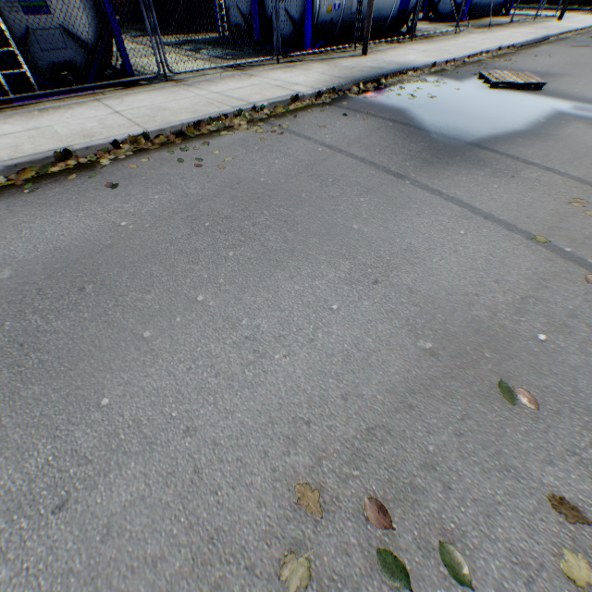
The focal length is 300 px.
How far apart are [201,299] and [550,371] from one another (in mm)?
2821

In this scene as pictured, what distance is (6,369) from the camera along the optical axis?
220 centimetres

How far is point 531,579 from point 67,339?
3.28m

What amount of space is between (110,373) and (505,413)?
2.76 meters

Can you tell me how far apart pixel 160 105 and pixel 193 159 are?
261 cm

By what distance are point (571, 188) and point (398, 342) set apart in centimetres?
393

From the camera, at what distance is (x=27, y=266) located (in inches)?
118

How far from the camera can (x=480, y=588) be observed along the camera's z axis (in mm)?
1391

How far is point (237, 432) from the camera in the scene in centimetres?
188

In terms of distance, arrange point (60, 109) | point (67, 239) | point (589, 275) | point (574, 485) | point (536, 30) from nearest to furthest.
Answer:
point (574, 485)
point (589, 275)
point (67, 239)
point (60, 109)
point (536, 30)

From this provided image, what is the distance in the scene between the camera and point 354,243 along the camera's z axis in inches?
128

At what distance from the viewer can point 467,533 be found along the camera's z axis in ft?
5.02

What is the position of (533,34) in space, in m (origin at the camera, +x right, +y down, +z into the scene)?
(11.64, -12.82, 14.52)

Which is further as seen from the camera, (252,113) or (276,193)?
(252,113)

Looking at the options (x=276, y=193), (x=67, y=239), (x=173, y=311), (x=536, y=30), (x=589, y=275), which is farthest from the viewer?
(x=536, y=30)

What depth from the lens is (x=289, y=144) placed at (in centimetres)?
525

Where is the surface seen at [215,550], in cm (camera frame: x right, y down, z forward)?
(-41, 128, 149)

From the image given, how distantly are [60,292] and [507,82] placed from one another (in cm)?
1071

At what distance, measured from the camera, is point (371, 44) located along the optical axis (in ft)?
40.6

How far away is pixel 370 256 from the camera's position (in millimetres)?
3086

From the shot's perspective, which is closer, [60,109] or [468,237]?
[468,237]

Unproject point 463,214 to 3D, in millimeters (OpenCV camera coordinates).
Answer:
(2068, -1008, 3646)

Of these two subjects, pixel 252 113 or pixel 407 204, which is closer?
pixel 407 204
